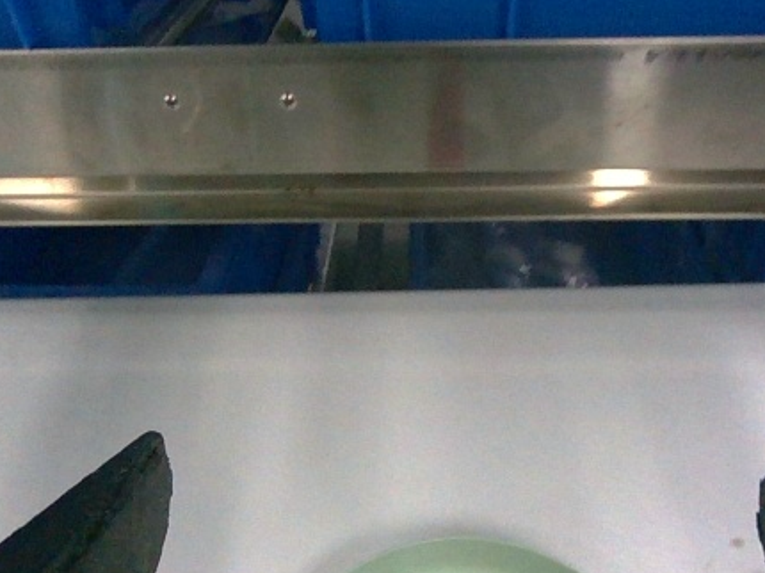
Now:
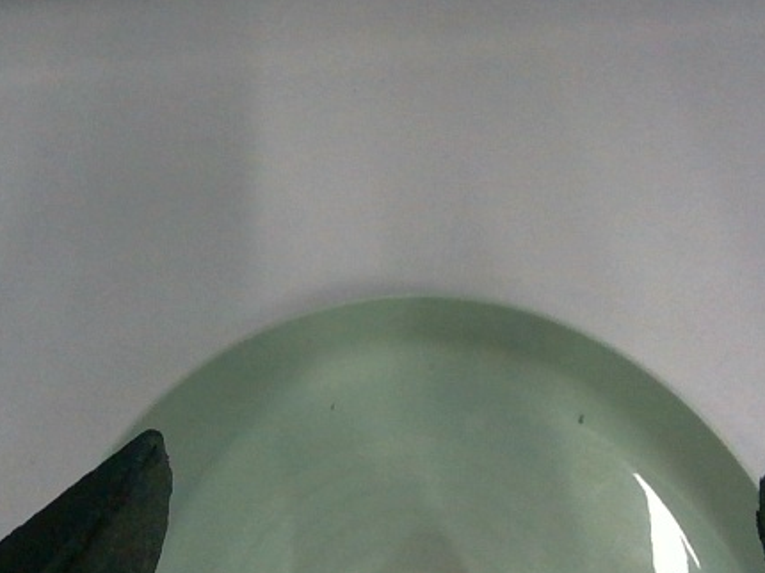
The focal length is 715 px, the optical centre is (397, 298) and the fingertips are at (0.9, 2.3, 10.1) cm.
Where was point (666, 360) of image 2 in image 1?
out of view
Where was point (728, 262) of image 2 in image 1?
[668, 527]
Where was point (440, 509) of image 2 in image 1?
out of view
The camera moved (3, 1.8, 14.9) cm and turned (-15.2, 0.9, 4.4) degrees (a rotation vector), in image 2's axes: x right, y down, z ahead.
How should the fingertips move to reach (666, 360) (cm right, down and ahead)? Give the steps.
Match in image 1: out of view, so can't triangulate
Estimated depth ≈ 20.7 cm
Right of the camera = (x - centre x) * depth / focal length = (666 - 397) * 20.7 / 715 = 7.8 cm
Down from the camera = (y - centre y) * depth / focal length = (360 - 298) * 20.7 / 715 = 1.8 cm
From the fingertips = (right, down, depth) - fingertips = (7.8, 1.8, 20.7) - (0.9, 2.3, 10.1) = (6.9, -0.5, 10.6) cm
Between the fingers? no
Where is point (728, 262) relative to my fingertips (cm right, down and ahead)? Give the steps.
Match in image 1: (668, 527)
Lens distortion: small
With the camera's turn undone = (668, 527) rotated by (15.2, -0.9, -4.4) degrees = (653, 310)
Disparity in x = 653 - 728 = -75 px
Pixels from centre = 653 - 397 = 256 px
Depth = (focal length * move right - pixels from centre * move ahead) / disparity = (715 * 3 - 256 * 14.9) / (-75) = (2145 - 3814.4) / (-75) = -1669.4 / (-75) = 22.3 cm
Right of the camera = (x - centre x) * depth / focal length = (728 - 397) * 22.3 / 715 = 10.3 cm
Down from the camera = (y - centre y) * depth / focal length = (262 - 298) * 22.3 / 715 = -1.1 cm
From the fingertips = (right, down, depth) - fingertips = (10.3, -1.1, 22.3) - (0.9, 2.3, 10.1) = (9.4, -3.4, 12.2) cm
Between the fingers? no
